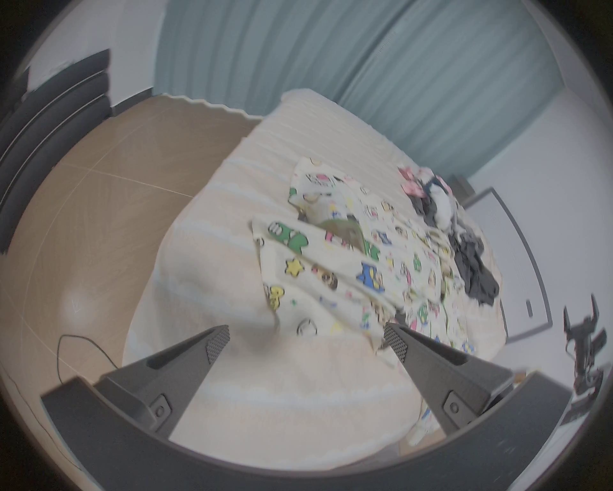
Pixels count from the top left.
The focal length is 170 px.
Looking at this photo, what's the depth of the spot at (390, 269)? Answer in metres. No need to be exact. 0.26
From where this photo was taken, how far away is the spot at (256, 154)? Answer in metres. No need to be exact. 0.29
Now find how far the spot at (449, 312) is from the spot at (390, 269). Answer in metres. No need to be exact. 0.28
